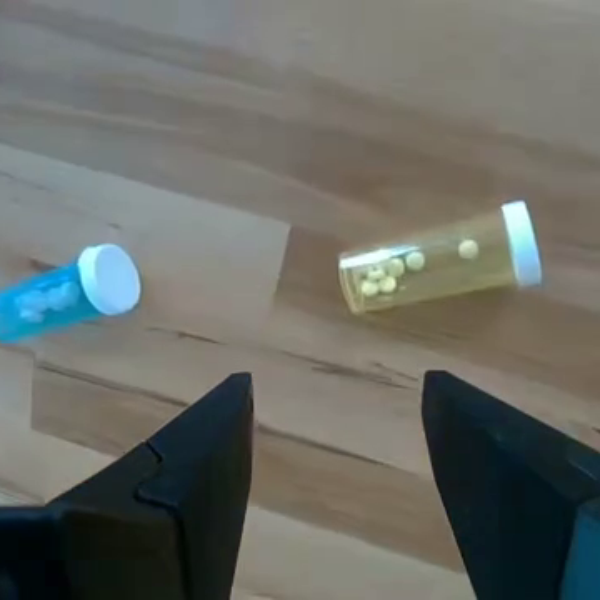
Moving leftward in the image from the pale yellow bottle @ (475, 255), is the gripper heading away from or toward the blue bottle @ (90, 289)?
Answer: toward
Which side border of the image, right or left, has more space between it and the blue bottle @ (90, 289)?
Answer: right
